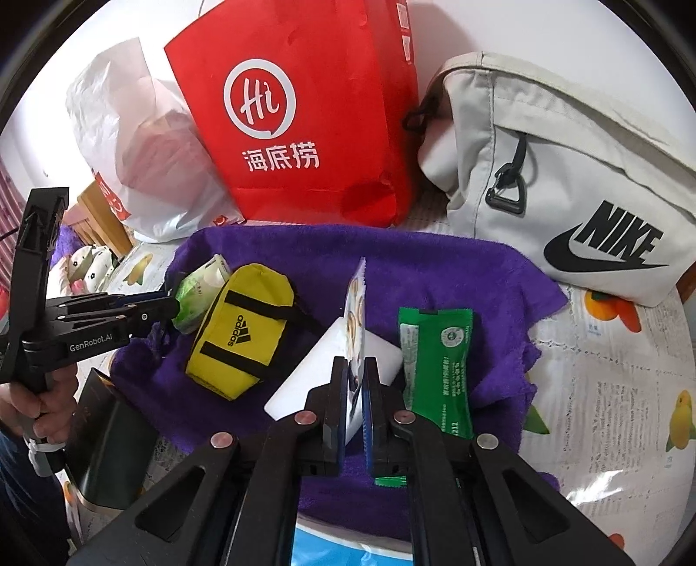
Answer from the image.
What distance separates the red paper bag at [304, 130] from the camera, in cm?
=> 19.8
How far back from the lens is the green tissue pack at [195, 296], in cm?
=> 22.0
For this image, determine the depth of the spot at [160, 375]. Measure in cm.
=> 20.6
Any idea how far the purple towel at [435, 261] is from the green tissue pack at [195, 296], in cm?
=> 21.6
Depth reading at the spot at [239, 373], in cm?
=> 17.2
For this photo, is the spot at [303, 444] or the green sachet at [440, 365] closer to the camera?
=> spot at [303, 444]
